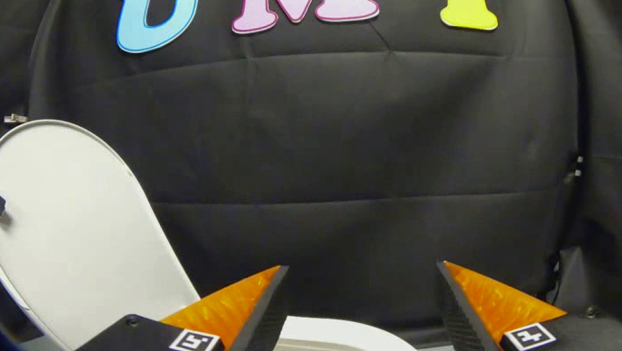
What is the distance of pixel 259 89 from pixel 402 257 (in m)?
0.589

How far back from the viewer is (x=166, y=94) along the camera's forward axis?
676 mm

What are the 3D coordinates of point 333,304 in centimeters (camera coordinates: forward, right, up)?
(74.9, 4.6, -41.3)

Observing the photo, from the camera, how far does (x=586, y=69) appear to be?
496 millimetres

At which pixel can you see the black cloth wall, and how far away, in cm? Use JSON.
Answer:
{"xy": [355, 158], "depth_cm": 66.4}

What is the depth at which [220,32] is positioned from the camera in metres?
0.639

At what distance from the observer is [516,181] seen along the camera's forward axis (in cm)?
63.1

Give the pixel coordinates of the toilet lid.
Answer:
(76,230)

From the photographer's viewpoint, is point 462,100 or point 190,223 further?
point 190,223

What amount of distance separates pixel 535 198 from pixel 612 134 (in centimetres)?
31.1

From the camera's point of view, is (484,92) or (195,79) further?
(195,79)

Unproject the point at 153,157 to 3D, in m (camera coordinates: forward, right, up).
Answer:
(0.704, -0.423, 0.046)

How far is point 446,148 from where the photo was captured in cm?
63.7

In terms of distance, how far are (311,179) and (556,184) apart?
2.244ft

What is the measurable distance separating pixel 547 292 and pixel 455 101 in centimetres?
84.2

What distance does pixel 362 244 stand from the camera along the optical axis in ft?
2.304

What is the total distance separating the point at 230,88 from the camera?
2.174 feet

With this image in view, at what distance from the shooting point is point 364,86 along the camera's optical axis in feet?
2.069
